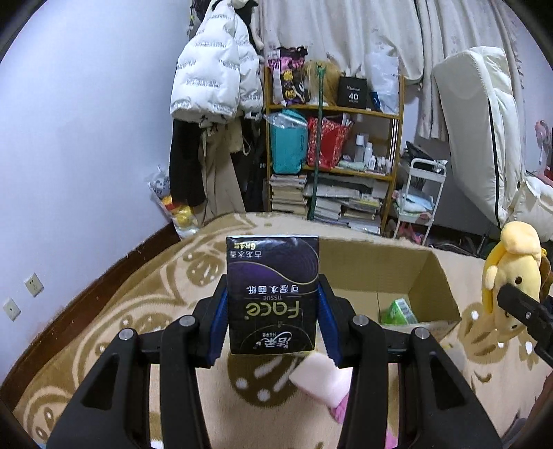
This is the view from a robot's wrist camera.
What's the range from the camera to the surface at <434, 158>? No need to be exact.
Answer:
Approximately 1.01 m.
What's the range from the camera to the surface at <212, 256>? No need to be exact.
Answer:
Approximately 0.47 m.
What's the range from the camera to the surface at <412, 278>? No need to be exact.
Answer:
Approximately 0.32 m.
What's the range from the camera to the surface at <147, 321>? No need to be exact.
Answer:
Approximately 0.31 m.
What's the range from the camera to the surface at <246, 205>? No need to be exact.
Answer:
Approximately 1.26 m.
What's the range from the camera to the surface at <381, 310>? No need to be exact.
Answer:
Approximately 0.32 m.
